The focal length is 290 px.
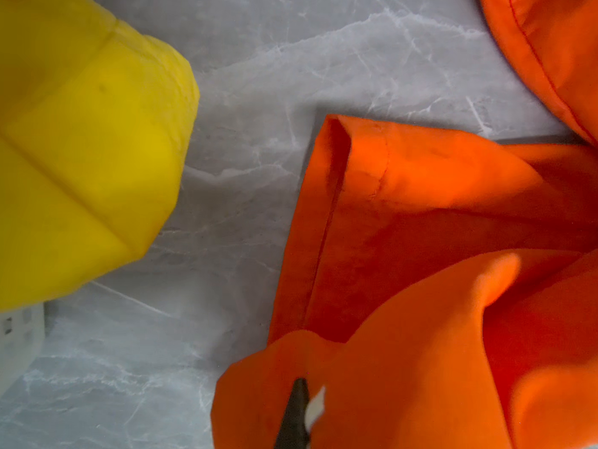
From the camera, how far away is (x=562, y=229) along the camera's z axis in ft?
0.51

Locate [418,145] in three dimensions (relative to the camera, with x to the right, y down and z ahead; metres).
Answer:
(0.062, -0.038, 0.144)

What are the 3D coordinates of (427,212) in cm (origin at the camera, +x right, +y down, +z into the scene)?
(7.3, -0.6, 15.7)

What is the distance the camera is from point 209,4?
16.1 centimetres

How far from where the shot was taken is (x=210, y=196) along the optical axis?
16.4 centimetres

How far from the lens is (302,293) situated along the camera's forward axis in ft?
0.53

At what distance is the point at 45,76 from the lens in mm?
79

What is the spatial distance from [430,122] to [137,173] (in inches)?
5.93

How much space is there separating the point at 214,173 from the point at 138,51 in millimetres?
66

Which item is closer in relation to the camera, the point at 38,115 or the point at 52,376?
the point at 38,115

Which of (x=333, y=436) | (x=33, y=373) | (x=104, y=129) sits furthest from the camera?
(x=33, y=373)

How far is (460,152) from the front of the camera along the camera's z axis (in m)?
0.15

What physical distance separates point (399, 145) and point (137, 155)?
0.12m

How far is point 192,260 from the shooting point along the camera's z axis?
16.5 cm

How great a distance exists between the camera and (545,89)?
0.15 meters

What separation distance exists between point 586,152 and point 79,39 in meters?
0.24

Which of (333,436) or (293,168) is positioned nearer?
(333,436)

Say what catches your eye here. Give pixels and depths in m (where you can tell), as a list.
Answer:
- orange shorts [497,282]
- yellow shorts [33,149]: 0.074 m
